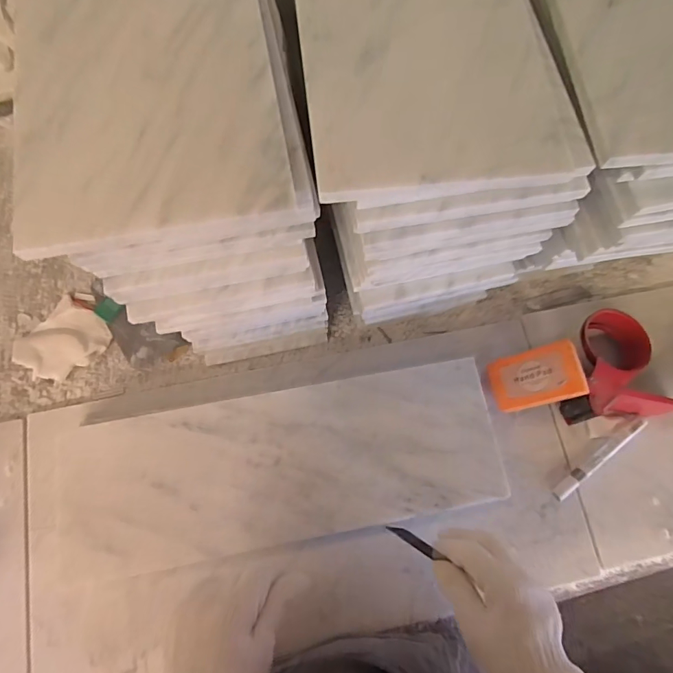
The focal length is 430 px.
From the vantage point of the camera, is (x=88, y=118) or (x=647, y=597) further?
(x=647, y=597)

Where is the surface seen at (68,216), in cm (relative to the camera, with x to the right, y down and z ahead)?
(-14.3, -6.4, 23.0)

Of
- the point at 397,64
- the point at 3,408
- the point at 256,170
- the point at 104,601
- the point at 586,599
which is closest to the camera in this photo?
the point at 256,170

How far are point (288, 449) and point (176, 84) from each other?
0.336 meters

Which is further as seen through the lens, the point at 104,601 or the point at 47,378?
the point at 47,378

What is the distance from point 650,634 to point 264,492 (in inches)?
47.71

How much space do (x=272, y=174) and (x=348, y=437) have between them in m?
0.300

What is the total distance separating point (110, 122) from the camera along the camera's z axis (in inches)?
9.75

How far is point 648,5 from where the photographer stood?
287 millimetres

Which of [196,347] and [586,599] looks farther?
[586,599]

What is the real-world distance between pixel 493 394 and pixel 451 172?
13.13 inches

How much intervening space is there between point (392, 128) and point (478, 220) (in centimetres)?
8.1

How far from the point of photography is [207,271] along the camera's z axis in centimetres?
32.4

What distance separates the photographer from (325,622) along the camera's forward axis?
45.0 centimetres

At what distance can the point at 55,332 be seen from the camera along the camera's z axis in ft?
1.735

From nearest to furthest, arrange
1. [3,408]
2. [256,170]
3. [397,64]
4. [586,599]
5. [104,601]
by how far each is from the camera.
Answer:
[256,170] → [397,64] → [104,601] → [3,408] → [586,599]

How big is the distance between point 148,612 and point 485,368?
46.1 cm

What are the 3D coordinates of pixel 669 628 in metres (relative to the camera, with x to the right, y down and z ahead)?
(0.841, 0.736, 1.084)

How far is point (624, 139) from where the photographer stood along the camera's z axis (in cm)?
26.0

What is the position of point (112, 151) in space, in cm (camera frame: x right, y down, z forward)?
(-12.6, -10.5, 24.3)

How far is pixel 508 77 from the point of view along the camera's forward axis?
272mm

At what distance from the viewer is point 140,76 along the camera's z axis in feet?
0.849

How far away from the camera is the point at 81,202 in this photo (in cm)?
23.2
